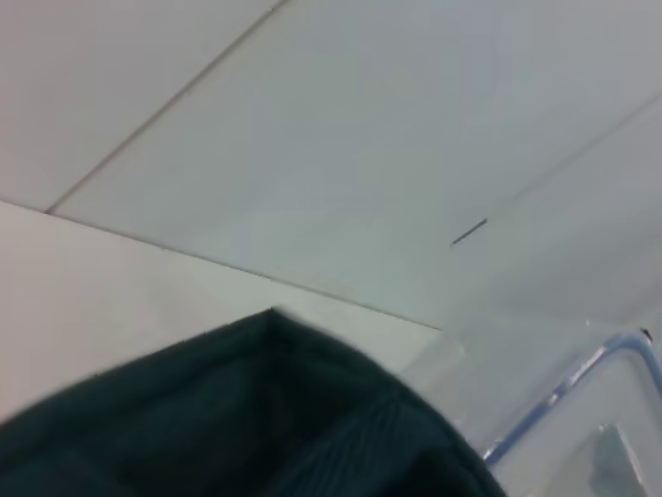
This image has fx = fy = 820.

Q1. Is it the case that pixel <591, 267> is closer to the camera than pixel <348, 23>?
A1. No

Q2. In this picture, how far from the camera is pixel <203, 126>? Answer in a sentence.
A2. Its depth is about 46.8 cm.

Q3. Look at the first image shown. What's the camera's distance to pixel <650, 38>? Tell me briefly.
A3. About 59.1 cm from the camera.

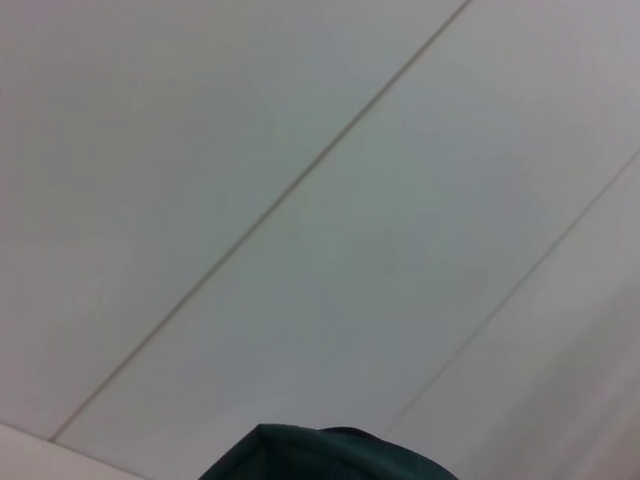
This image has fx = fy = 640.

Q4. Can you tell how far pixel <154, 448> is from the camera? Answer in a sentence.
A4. Pixel <154, 448> sits about 53.8 cm away.

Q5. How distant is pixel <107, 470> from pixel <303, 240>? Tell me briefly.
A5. Close to 24.1 cm.

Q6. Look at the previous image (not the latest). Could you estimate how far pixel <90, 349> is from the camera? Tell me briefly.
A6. Somewhere near 44.5 cm.

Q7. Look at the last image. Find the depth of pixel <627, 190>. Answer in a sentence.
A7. Pixel <627, 190> sits about 80.4 cm away.

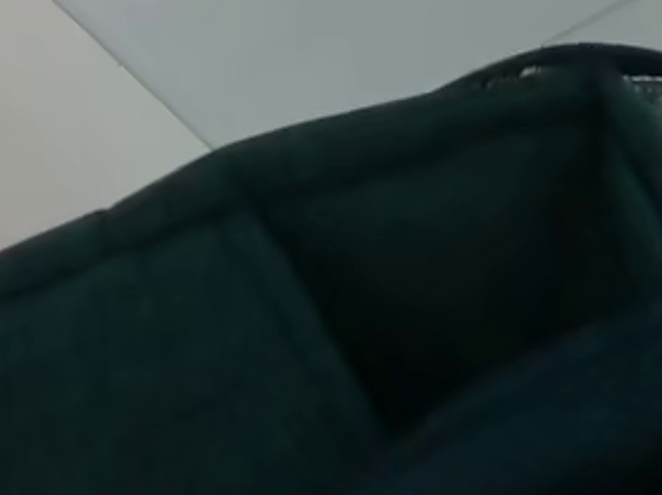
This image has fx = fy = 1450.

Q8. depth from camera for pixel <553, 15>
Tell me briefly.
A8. Roughly 67.9 cm.

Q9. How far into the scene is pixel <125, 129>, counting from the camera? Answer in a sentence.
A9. It's roughly 58.3 cm from the lens.

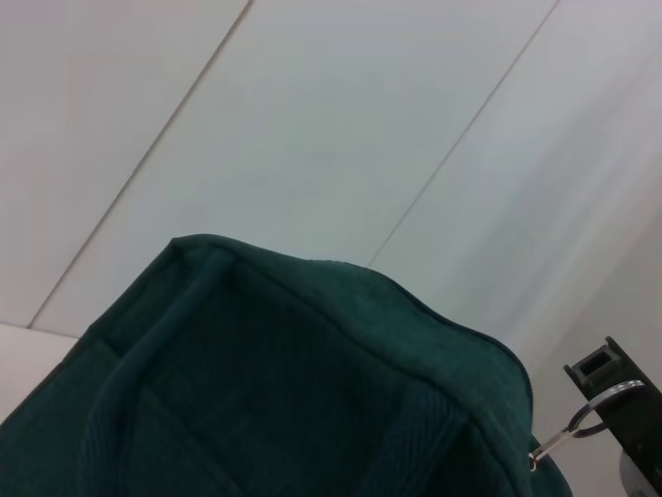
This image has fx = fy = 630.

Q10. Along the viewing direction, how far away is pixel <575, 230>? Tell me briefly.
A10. Roughly 124.0 cm from the viewpoint.

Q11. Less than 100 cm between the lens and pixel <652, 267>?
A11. No

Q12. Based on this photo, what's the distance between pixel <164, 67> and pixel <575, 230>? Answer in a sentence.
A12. It comes to 100.1 cm.

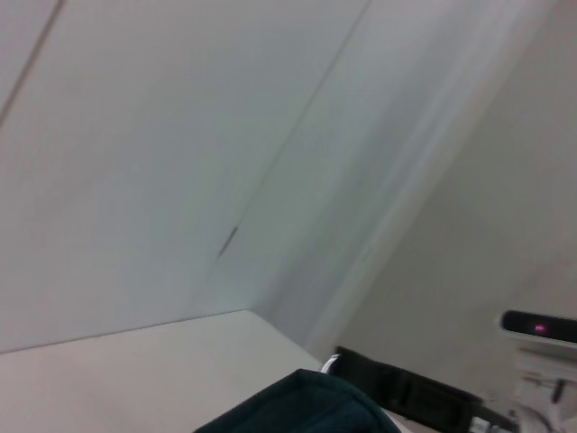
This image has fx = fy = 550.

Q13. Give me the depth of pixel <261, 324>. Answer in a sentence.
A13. It's 87.1 cm away.

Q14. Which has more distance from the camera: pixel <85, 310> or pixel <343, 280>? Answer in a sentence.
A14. Pixel <343, 280> is further away.

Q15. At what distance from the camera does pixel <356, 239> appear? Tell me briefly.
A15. Depth: 119.5 cm.

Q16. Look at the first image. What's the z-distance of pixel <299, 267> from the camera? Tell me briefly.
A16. Somewhere near 66.3 cm.

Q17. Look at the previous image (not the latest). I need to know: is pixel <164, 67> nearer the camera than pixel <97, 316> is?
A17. Yes

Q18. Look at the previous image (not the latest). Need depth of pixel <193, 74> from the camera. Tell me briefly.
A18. About 46.5 cm from the camera.

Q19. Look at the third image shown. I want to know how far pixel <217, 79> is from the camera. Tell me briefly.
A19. Roughly 63.6 cm.

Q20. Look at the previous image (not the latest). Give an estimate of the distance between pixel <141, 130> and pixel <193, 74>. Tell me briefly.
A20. Close to 5.6 cm.

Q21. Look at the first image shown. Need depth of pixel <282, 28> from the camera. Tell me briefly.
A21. Roughly 42.8 cm.

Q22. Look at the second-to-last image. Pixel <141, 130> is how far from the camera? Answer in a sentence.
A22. I'd estimate 46.0 cm.

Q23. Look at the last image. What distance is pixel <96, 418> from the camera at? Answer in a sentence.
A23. I'd say 47.2 cm.

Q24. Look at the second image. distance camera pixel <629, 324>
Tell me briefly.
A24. Roughly 103.0 cm.

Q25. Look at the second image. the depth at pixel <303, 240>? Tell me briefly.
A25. Close to 52.1 cm.

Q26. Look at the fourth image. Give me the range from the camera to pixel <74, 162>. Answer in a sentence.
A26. It's 43.9 cm away.

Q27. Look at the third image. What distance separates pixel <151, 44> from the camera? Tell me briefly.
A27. Roughly 59.8 cm from the viewpoint.

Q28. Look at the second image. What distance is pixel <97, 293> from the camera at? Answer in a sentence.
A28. The camera is 43.4 cm from pixel <97, 293>.

